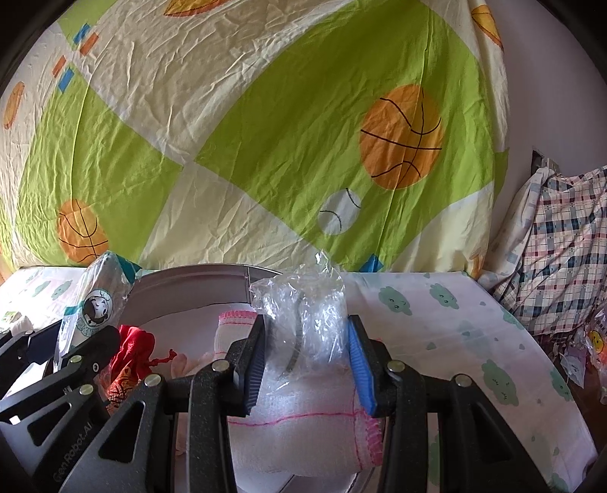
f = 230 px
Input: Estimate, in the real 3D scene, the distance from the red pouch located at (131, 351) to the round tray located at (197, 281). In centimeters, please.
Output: approx. 12.2 centimeters
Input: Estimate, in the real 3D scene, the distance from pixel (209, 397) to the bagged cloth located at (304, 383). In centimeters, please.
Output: approx. 5.7 centimeters
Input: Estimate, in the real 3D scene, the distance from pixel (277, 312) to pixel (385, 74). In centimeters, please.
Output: approx. 33.3 centimeters
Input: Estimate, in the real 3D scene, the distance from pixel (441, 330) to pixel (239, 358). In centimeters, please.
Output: approx. 26.5 centimeters
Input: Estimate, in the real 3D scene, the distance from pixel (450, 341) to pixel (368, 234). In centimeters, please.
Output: approx. 19.7 centimeters
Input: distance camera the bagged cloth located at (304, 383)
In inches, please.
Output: approx. 4.1 inches
